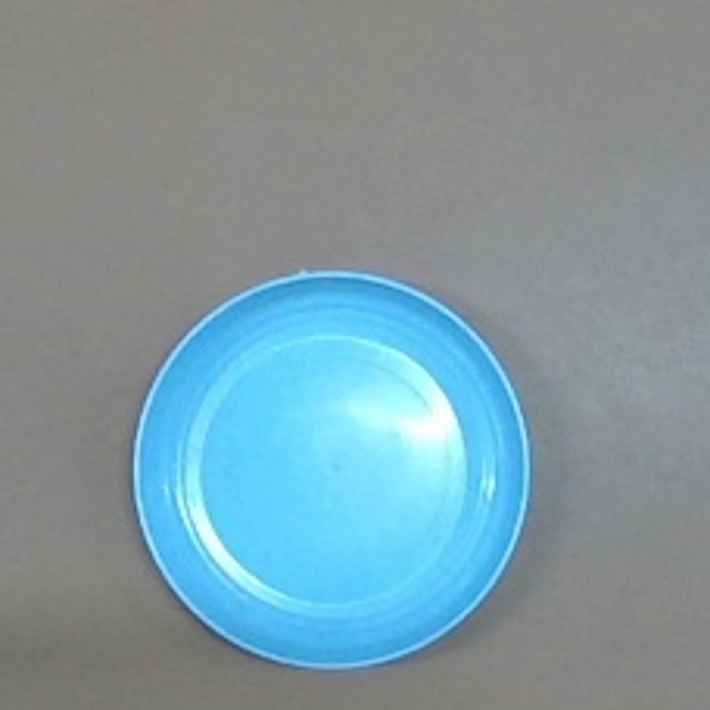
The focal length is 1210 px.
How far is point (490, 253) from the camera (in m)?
0.615
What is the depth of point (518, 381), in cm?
61.5
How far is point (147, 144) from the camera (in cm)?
62.9
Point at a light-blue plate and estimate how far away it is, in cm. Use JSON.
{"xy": [334, 459], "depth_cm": 61.3}
